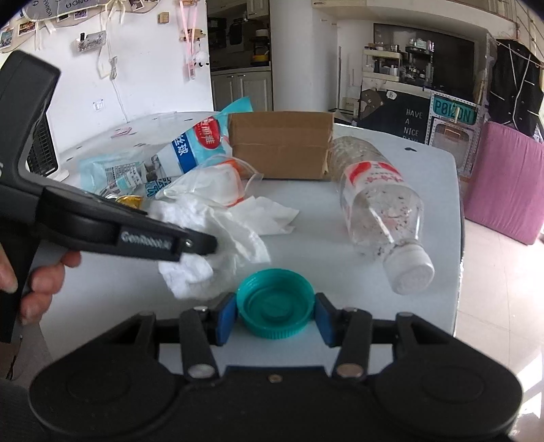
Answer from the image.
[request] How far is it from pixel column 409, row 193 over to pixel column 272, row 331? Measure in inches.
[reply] Approximately 5.8 inches.
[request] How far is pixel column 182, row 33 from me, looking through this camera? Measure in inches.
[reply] 35.5 inches or so.
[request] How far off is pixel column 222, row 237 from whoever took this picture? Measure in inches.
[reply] It's about 7.5 inches away.
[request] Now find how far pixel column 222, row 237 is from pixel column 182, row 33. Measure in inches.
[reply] Best guess: 52.4 inches.
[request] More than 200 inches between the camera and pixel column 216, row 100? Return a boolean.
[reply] False
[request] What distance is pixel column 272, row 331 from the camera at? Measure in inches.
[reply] About 5.5 inches from the camera.
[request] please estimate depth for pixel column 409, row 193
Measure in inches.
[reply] 7.1 inches, roughly.
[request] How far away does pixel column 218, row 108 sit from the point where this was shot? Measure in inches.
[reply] Looks like 105.6 inches.
